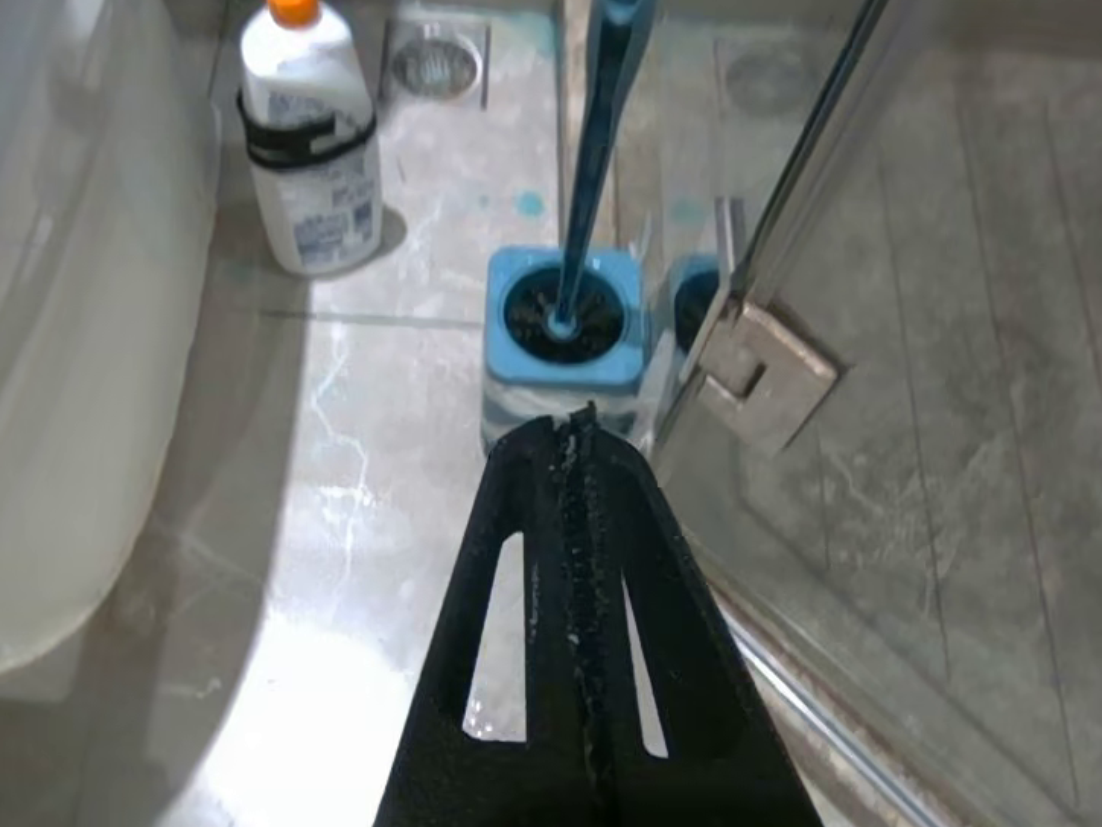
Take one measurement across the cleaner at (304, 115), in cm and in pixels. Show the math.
Real span ≈ 8.2 cm
Endpoints: (246, 126), (373, 104)
Apparent span = √((373 − 246)² + (126 − 104)²) = 129 px
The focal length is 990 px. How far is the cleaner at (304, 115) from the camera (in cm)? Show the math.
Depth = focal length × real span ÷ apparent span = 990 × 8.2 ÷ 129 = 62.9 cm
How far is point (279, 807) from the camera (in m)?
0.575
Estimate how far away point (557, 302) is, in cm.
56.9
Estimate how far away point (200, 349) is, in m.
0.703
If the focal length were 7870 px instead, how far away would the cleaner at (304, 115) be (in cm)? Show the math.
Depth = focal length × real span ÷ apparent span = 7870 × 8.2 ÷ 129 = 500.3 cm
